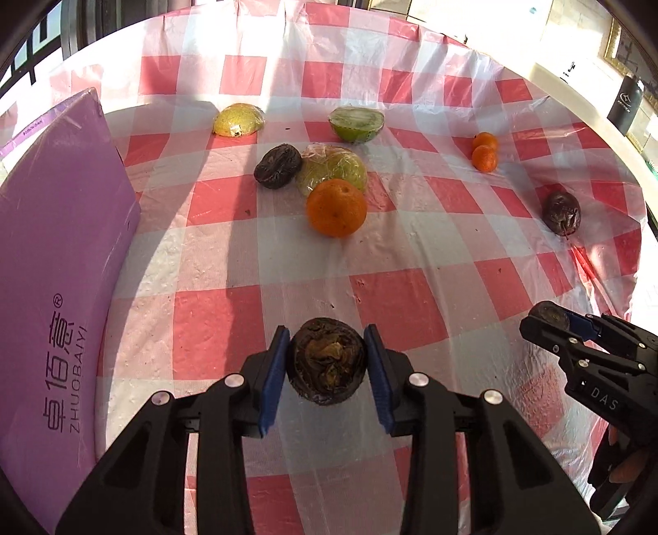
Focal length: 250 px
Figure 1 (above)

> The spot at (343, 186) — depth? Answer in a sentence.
The spot at (343, 186) has a depth from the camera of 16.2 centimeters.
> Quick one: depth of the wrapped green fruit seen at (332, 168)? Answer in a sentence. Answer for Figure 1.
The wrapped green fruit seen at (332, 168) has a depth from the camera of 18.0 centimeters.
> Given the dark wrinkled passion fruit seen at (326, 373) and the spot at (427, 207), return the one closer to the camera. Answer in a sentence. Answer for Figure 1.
Looking at the dark wrinkled passion fruit seen at (326, 373) and the spot at (427, 207), what sits nearer the lens is the dark wrinkled passion fruit seen at (326, 373).
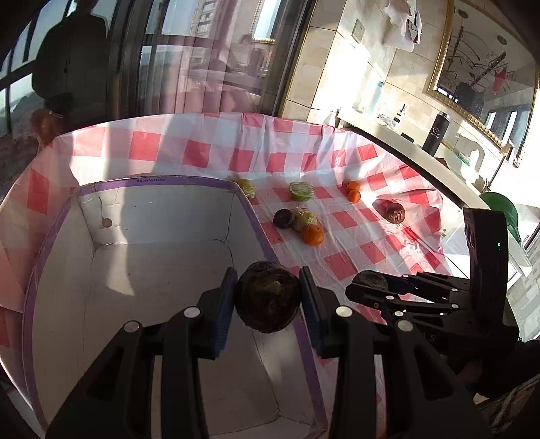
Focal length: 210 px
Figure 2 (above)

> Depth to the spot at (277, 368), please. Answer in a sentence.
The distance between the camera and the spot at (277, 368) comes out to 18.5 centimeters.
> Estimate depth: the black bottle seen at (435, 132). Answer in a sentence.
From where the picture was taken, the black bottle seen at (435, 132) is about 57.3 centimeters away.
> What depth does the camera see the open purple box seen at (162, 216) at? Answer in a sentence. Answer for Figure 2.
The range from the camera to the open purple box seen at (162, 216) is 28.2 centimeters.
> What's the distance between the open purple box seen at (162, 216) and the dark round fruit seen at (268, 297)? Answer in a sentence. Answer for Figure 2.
A string stretched from the open purple box seen at (162, 216) to the dark round fruit seen at (268, 297) would measure 24.8 centimeters.
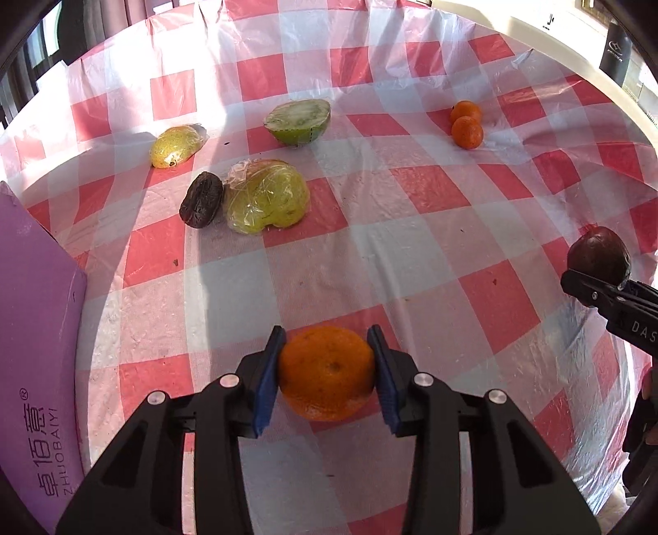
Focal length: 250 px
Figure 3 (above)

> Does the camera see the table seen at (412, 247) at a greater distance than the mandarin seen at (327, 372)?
Yes.
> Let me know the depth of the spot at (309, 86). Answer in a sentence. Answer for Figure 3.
The range from the camera to the spot at (309, 86) is 25.2 centimeters.
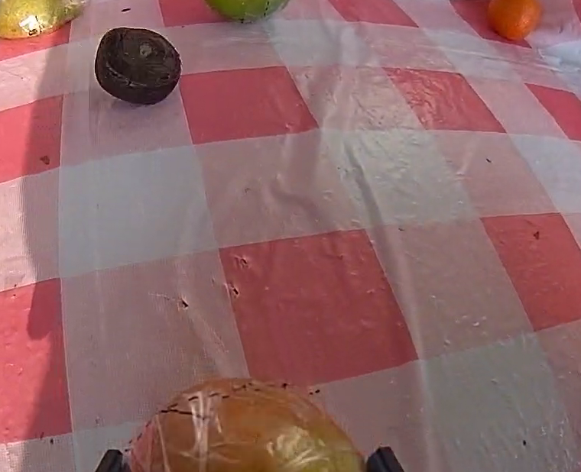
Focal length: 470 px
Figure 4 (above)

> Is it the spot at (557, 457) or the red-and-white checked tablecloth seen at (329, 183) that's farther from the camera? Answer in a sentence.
Between the spot at (557, 457) and the red-and-white checked tablecloth seen at (329, 183), the one lying at greater depth is the red-and-white checked tablecloth seen at (329, 183).
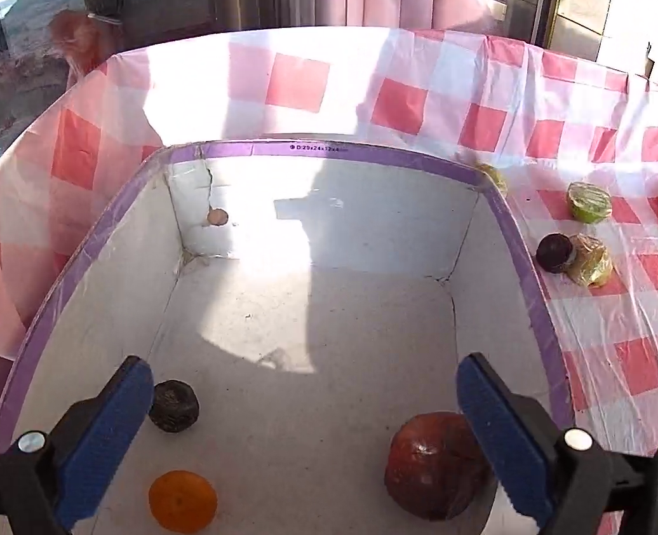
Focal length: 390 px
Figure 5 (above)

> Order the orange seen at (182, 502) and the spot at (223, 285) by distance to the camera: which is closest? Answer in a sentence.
Out of the orange seen at (182, 502) and the spot at (223, 285), closest to the camera is the orange seen at (182, 502).
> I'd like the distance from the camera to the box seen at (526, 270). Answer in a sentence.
From the viewpoint of this photo, the box seen at (526, 270) is 19.9 centimeters away.
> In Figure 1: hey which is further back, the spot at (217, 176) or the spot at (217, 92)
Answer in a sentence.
In terms of distance to the camera, between the spot at (217, 176) and the spot at (217, 92) the larger belongs to the spot at (217, 92).
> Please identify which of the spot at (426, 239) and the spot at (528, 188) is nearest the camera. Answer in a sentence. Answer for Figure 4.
For the spot at (426, 239) versus the spot at (528, 188), closer to the camera is the spot at (426, 239).
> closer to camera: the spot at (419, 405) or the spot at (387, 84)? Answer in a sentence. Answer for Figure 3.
The spot at (419, 405) and the spot at (387, 84) differ in depth, and the closer of them is the spot at (419, 405).
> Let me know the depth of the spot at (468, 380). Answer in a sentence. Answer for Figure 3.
The distance from the camera to the spot at (468, 380) is 11.7 centimeters.
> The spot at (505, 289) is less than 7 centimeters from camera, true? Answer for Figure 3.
No.
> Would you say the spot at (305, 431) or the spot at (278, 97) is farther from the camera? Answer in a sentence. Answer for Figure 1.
When the spot at (305, 431) and the spot at (278, 97) are compared by camera distance, the farther is the spot at (278, 97).
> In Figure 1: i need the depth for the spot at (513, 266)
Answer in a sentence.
Relative to the camera, the spot at (513, 266) sits at a depth of 19.7 centimeters.
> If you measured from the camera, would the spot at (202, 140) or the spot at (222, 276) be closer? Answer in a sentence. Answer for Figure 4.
Out of the spot at (202, 140) and the spot at (222, 276), closest to the camera is the spot at (222, 276).
